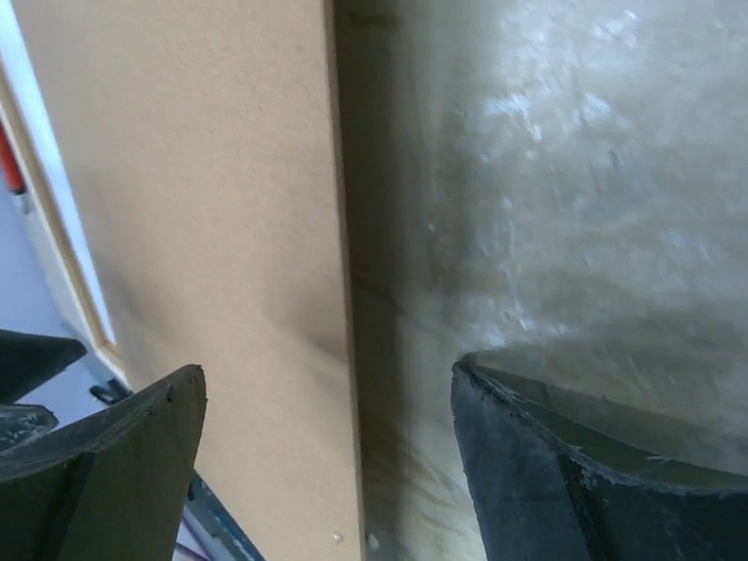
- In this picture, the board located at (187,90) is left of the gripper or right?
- Left.
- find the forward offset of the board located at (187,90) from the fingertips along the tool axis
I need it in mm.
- 86 millimetres.
